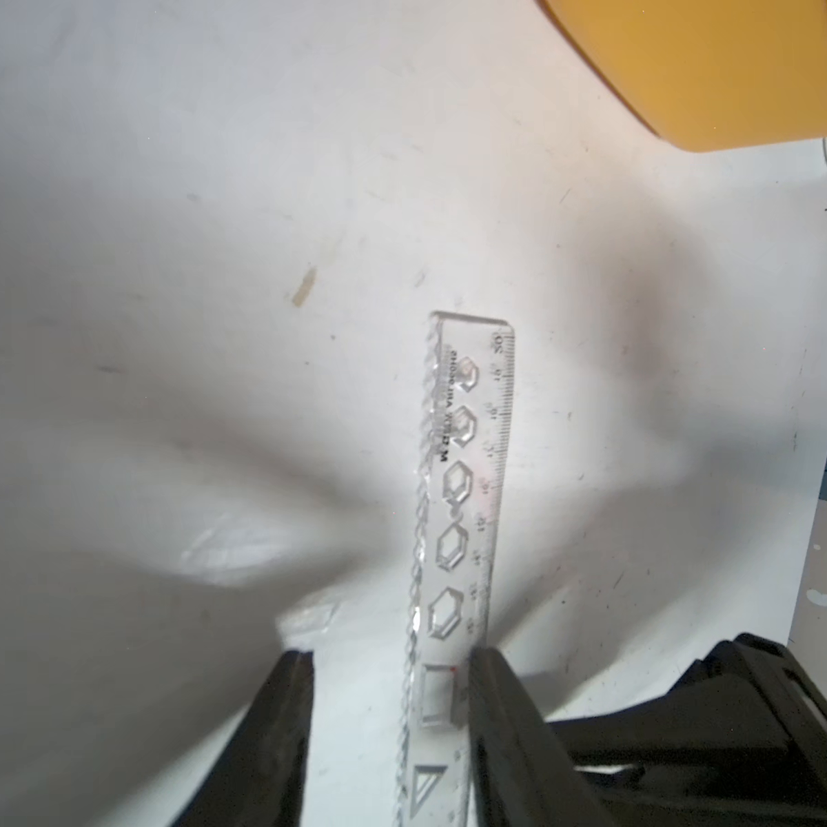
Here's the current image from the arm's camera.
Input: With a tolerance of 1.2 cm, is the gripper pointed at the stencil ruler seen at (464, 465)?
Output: no
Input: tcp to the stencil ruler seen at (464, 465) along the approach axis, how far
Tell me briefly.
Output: Approx. 4.2 cm.
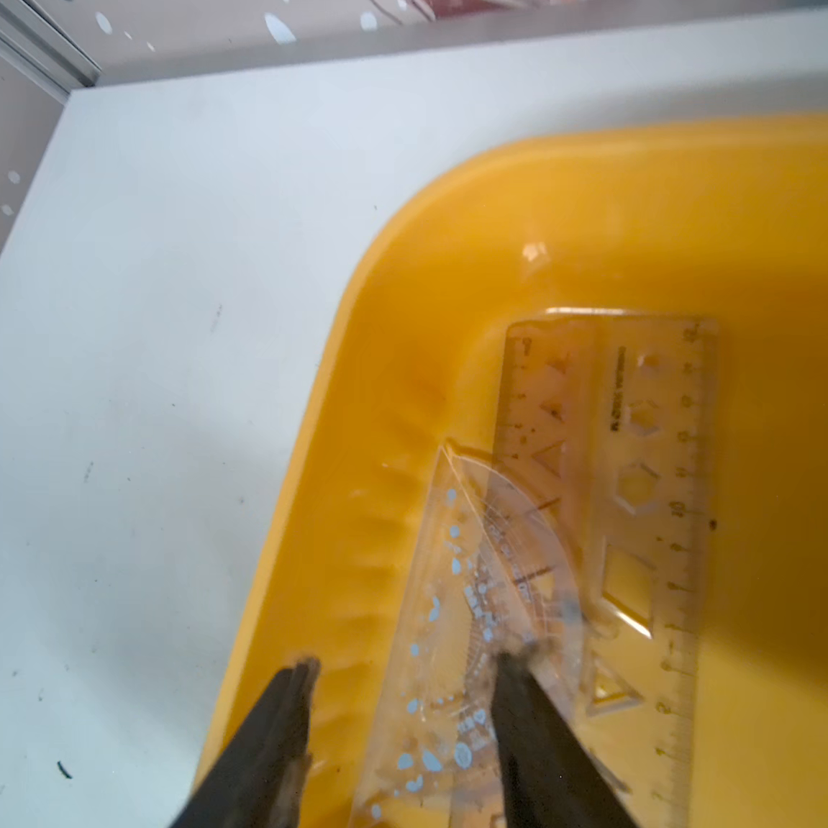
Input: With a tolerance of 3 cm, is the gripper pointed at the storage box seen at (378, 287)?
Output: no
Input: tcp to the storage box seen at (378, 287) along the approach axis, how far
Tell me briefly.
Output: Approx. 7.3 cm.
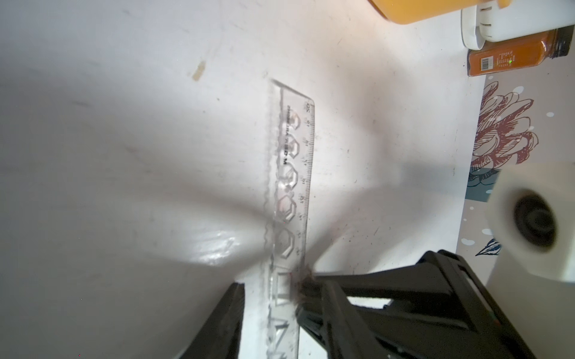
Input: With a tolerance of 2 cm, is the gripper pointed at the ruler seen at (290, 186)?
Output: no
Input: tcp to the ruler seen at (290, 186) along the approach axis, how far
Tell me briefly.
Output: Approx. 3.4 cm.
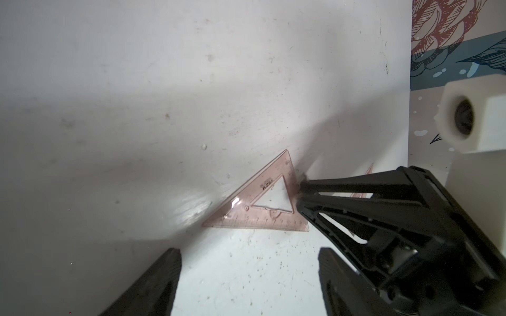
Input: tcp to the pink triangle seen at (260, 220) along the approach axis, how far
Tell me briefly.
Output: Approx. 3.9 cm.
